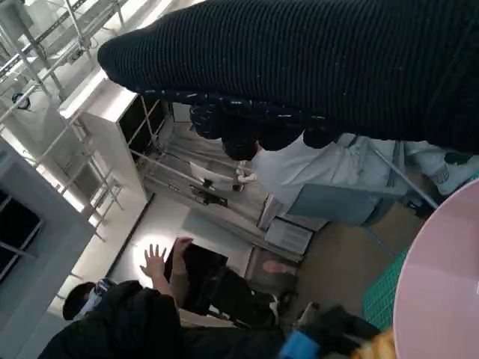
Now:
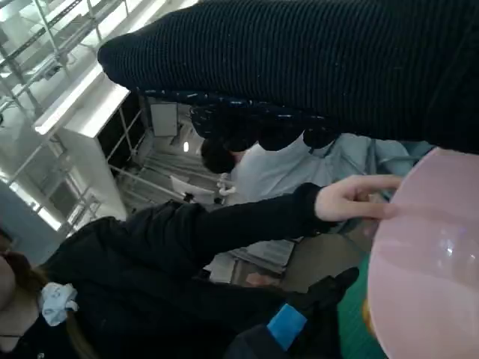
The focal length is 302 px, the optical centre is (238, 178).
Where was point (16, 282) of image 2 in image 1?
moved
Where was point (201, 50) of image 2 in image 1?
moved
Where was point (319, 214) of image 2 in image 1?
moved
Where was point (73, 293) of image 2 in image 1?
moved
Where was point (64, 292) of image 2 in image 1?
moved
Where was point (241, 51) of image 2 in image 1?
moved
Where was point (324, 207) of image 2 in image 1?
moved
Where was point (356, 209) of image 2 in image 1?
moved
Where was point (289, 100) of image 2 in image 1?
on the gripper
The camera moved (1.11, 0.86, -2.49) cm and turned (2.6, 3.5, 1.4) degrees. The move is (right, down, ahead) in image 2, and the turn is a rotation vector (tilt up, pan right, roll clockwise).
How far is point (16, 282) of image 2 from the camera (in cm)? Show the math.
Same point in image 1: it moved, so can't triangulate
Depth by eye ≈ 40.9 cm
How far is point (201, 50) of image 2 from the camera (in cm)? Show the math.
Same point in image 1: it moved, so can't triangulate
Depth by eye ≈ 8.9 cm
